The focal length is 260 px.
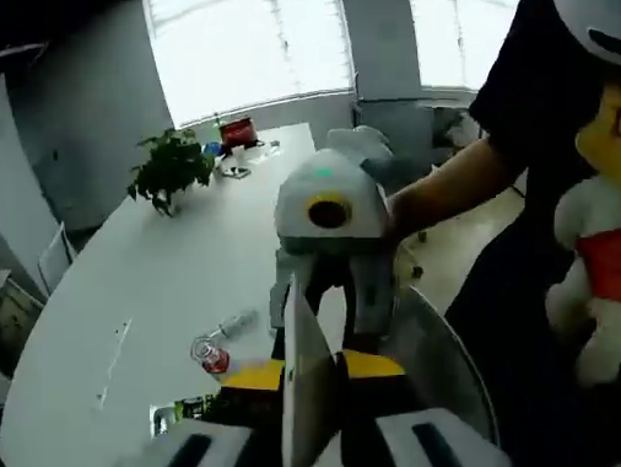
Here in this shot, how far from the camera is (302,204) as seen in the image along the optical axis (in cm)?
15.4

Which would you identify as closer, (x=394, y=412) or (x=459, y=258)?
(x=394, y=412)

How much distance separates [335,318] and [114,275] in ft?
2.498

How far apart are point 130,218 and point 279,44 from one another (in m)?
1.874

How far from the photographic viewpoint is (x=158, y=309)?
0.575 m

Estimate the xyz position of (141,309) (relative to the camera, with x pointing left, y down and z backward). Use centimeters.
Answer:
(46.3, 20.7, -58.0)

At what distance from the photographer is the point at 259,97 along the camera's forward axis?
2121mm

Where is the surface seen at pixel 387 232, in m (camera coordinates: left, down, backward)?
(-0.053, -0.001, -0.173)

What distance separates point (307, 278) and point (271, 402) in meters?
0.114

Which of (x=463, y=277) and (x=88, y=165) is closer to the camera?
(x=463, y=277)

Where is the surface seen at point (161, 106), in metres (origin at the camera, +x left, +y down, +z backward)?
(1.421, -1.226, -1.964)

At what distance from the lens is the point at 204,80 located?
193.6cm

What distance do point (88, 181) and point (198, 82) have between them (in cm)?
177.1

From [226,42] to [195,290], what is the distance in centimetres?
220.8

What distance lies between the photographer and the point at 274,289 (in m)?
0.179

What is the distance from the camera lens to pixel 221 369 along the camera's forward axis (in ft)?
1.045

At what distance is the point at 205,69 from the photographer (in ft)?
6.142

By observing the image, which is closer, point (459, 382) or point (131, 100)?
point (459, 382)

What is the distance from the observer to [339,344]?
457mm

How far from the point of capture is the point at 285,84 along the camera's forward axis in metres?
2.069

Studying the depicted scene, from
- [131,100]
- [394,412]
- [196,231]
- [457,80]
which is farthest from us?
[457,80]

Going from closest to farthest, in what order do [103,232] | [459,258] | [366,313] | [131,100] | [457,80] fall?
[366,313] < [103,232] < [459,258] < [131,100] < [457,80]

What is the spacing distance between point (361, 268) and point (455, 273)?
1.588 m
